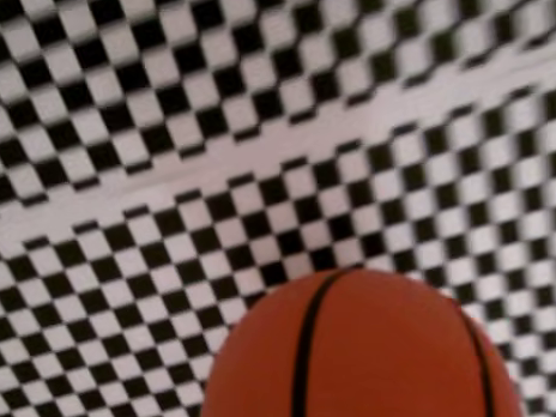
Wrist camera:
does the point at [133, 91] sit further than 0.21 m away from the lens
no
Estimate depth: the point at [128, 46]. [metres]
0.087 m
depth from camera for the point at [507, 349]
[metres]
0.103 m
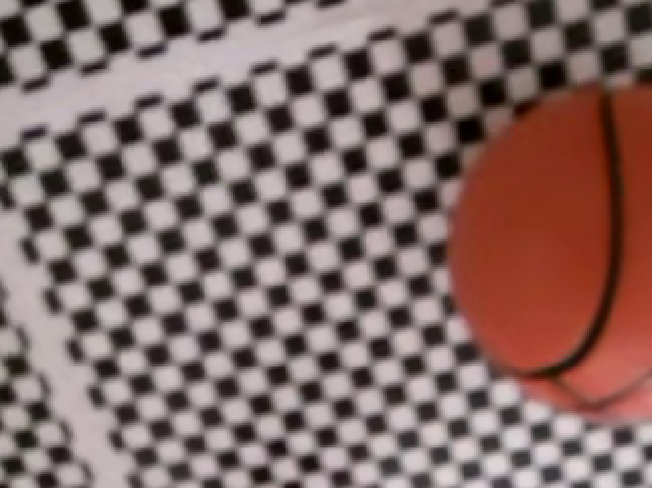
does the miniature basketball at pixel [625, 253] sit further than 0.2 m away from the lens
no
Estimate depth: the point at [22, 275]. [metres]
0.166 m
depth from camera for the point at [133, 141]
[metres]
0.149 m
